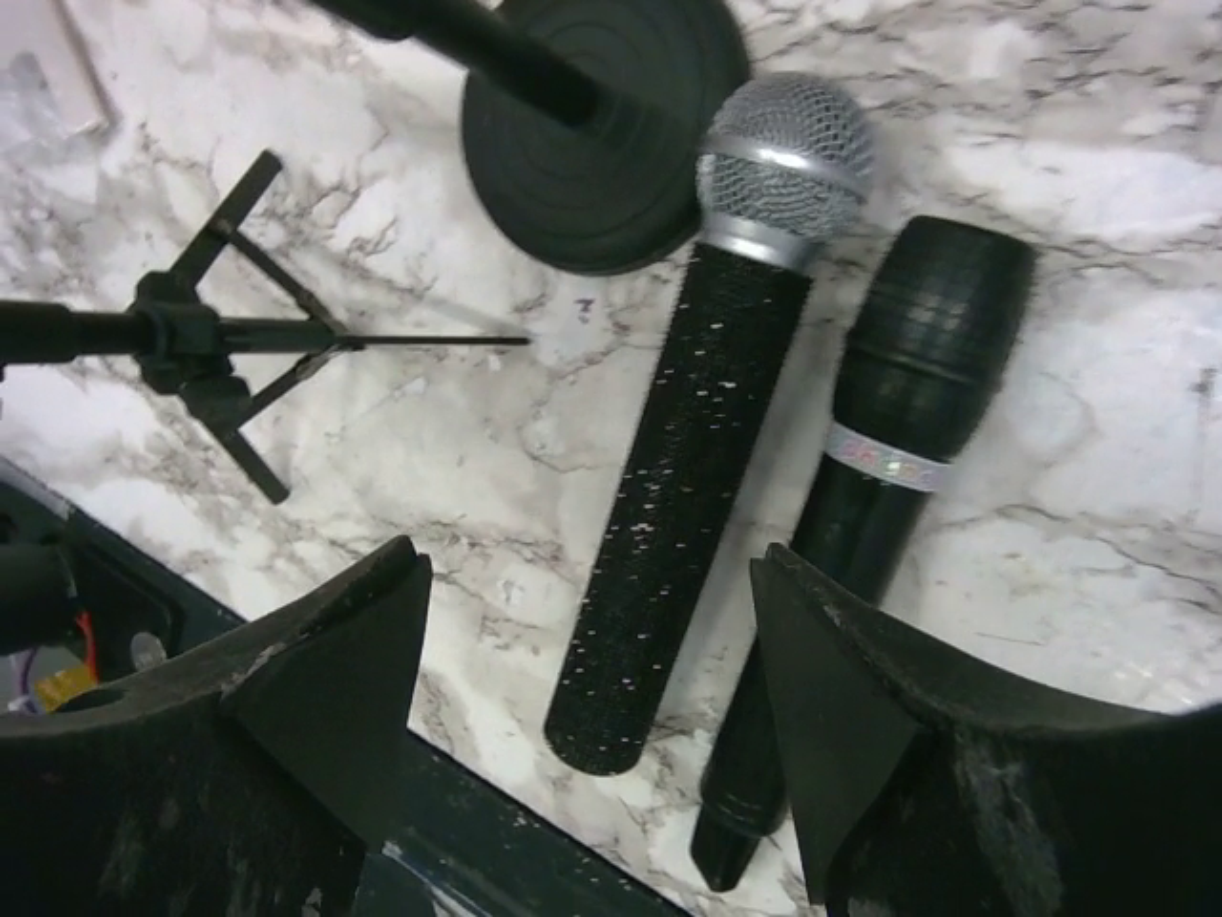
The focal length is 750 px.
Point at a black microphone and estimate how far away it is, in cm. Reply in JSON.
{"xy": [783, 172], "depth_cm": 20.0}
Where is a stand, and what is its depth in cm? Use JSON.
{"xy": [176, 335], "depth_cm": 24.5}
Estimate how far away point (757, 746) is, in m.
0.240
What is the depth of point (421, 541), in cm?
33.0
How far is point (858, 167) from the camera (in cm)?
20.4
